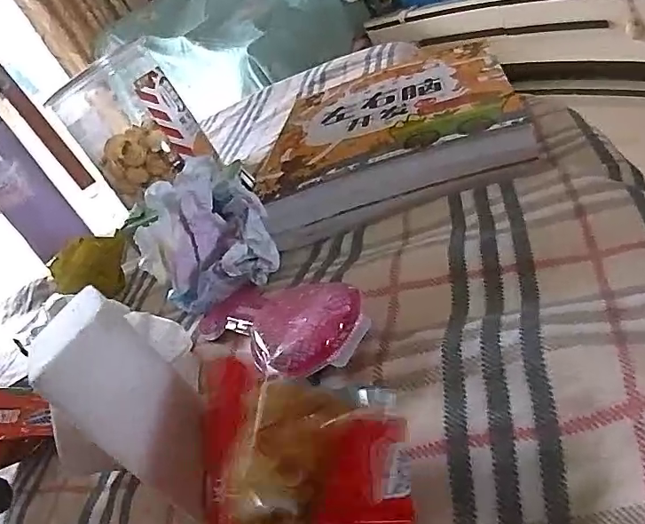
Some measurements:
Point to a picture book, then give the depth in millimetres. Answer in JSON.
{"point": [395, 115], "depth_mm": 325}
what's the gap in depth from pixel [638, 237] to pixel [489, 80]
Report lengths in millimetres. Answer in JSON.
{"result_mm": 139}
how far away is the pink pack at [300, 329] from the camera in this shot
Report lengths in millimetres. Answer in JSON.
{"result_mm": 196}
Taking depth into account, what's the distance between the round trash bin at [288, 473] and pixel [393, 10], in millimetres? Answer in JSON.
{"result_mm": null}
